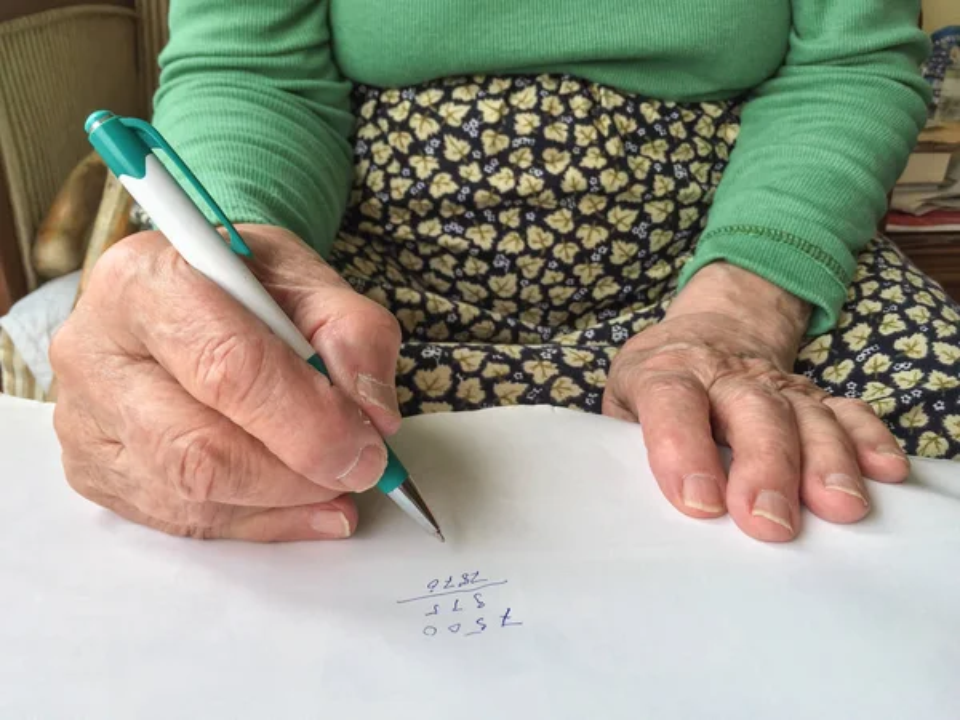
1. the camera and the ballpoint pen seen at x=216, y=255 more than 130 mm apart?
yes
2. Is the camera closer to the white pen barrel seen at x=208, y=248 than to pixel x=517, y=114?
yes
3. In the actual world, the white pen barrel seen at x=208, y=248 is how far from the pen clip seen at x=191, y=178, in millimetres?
31
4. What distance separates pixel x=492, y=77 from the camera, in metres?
0.491
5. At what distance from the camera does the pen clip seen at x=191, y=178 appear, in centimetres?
32.9
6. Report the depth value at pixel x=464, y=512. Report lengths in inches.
13.6
